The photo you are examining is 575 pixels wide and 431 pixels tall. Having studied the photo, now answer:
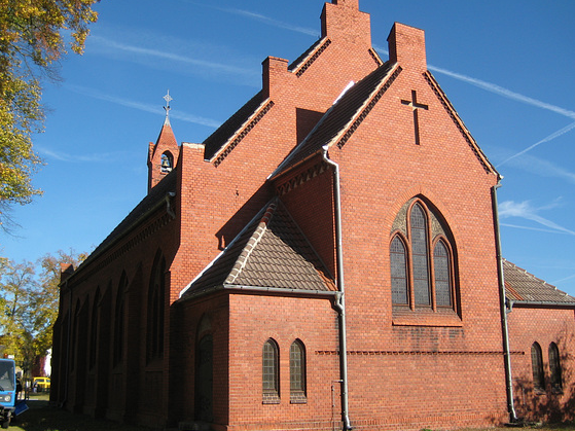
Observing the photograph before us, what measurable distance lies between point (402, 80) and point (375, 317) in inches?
294

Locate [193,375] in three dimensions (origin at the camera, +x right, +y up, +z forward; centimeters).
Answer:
(-251, -429, 1629)

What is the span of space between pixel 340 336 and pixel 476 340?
4731 millimetres

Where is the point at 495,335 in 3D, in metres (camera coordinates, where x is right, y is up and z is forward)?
(6.22, -3.61, 18.41)

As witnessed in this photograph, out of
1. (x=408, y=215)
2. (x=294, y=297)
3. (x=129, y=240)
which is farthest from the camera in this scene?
(x=129, y=240)

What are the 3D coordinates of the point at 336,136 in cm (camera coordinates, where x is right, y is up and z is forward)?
(139, 223, 1733)

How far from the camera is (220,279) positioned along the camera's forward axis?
603 inches

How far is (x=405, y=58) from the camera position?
19.4 m

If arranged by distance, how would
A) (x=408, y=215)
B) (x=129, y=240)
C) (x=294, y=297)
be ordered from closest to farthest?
(x=294, y=297)
(x=408, y=215)
(x=129, y=240)

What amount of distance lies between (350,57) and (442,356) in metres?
11.9

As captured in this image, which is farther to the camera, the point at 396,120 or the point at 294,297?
the point at 396,120

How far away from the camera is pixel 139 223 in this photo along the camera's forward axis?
73.3 ft

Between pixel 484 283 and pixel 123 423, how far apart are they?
12.8m

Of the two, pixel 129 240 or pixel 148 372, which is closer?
pixel 148 372

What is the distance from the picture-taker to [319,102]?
21879mm

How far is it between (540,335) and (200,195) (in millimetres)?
11647

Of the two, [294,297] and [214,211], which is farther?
[214,211]

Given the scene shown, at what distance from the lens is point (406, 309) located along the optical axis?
1733 centimetres

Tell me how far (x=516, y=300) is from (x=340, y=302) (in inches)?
258

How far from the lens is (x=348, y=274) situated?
1644cm

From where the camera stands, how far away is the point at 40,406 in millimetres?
35402

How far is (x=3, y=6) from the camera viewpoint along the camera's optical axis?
16204 mm

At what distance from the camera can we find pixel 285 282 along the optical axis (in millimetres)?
15451
